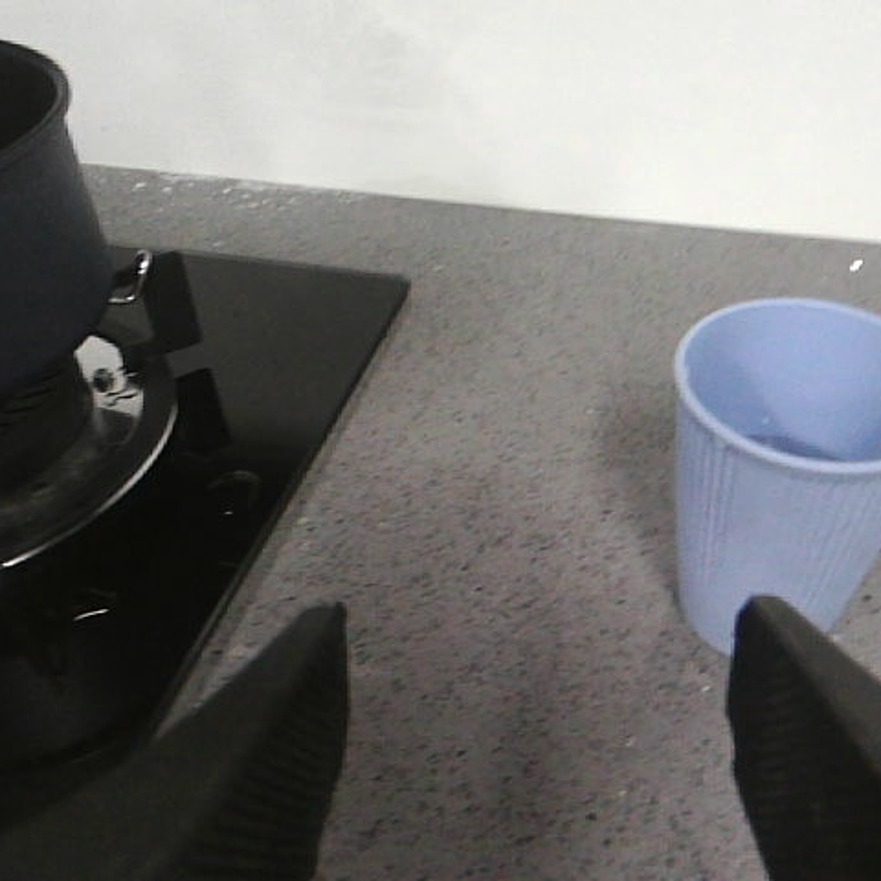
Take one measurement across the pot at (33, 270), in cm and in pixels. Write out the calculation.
Actual span ~ 11.9 cm
Opposite edges: (33, 52), (33, 379)
Span in the image = 379 - 52 = 327 px
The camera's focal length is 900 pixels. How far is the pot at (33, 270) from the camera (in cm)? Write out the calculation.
Depth = focal length * actual span / span in the image = 900 * 11.9 / 327 = 32.8 cm
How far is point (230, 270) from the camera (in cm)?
49.4
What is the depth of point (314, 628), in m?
0.11
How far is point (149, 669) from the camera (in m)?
0.31
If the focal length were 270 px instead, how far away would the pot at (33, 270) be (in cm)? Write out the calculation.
Depth = focal length * actual span / span in the image = 270 * 11.9 / 327 = 9.8 cm
